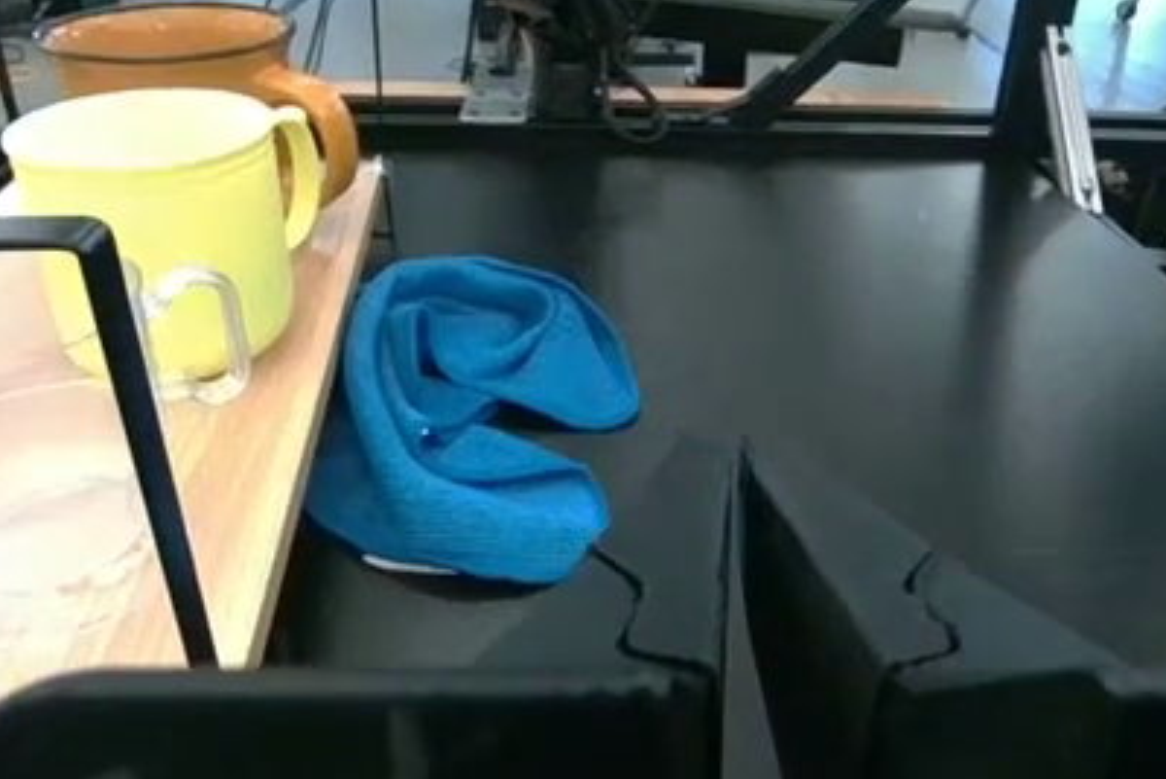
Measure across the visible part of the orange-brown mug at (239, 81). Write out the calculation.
Real span: about 13.1 cm
Endpoints: (80, 14), (354, 130)
Span in pixels = sqrt((354 - 80)^2 + (130 - 14)^2) = 298 px
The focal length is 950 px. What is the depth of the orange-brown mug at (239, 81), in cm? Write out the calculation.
Distance from the camera = focal length * real span / span in pixels = 950 * 13.1 / 298 = 41.8 cm
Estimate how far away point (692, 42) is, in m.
0.979
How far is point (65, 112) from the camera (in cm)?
33.0
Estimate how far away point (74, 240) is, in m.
0.154
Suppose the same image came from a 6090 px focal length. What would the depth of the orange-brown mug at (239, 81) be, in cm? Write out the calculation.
Distance from the camera = focal length * real span / span in pixels = 6090 * 13.1 / 298 = 267.7 cm
